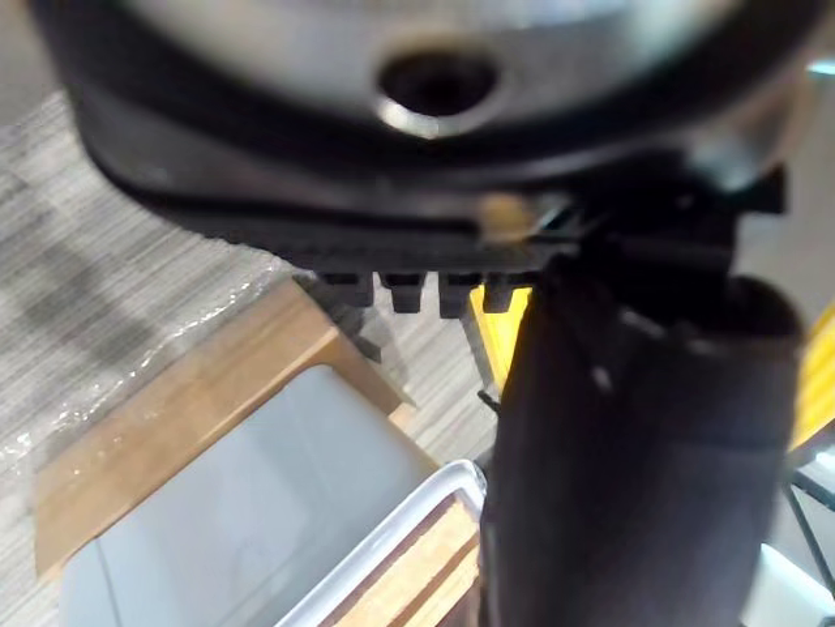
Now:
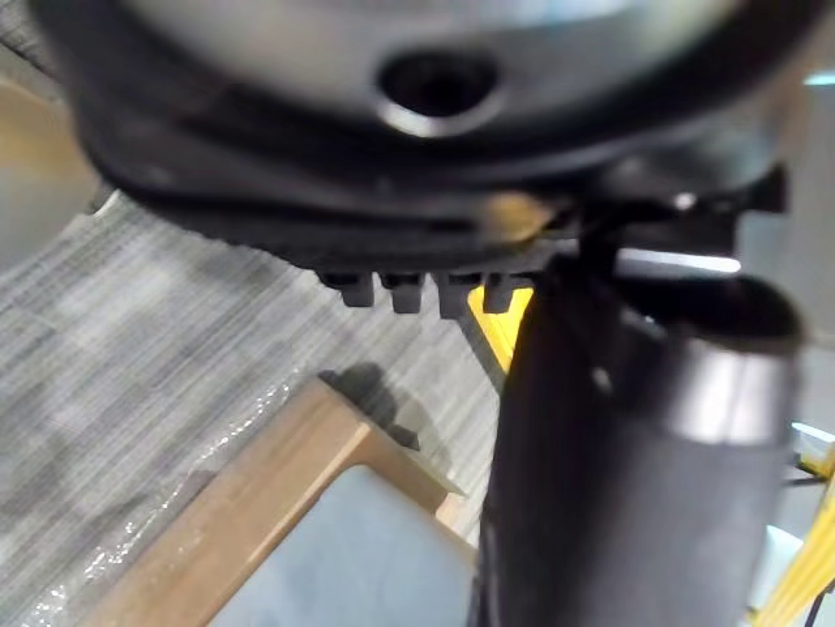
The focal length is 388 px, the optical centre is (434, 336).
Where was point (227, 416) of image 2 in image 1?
[199, 301]
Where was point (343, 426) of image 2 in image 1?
[312, 329]
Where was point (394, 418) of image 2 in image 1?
[360, 330]
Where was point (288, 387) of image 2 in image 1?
[262, 283]
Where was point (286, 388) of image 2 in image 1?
[259, 284]
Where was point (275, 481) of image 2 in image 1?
[243, 368]
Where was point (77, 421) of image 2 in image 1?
[48, 281]
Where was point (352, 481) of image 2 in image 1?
[316, 378]
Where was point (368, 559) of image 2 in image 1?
[322, 443]
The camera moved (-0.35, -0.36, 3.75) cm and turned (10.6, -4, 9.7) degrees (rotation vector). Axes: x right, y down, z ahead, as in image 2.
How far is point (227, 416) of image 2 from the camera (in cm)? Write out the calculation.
In image 1: (199, 301)
Lens distortion: small
Corrected for the turn = (199, 301) rotated by (-10.6, 4, -9.7) degrees = (236, 409)
Parallax in x = 236 - 227 = 9 px, too small to triangulate
Estimated depth ≈ 73.6 cm
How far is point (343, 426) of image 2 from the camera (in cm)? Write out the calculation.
In image 1: (312, 329)
Lens distortion: small
Corrected for the turn = (312, 329) rotated by (-10.6, 4, -9.7) degrees = (346, 419)
Parallax in y = 419 - 426 = -7 px, too small to triangulate
Estimated depth ≈ 64.7 cm
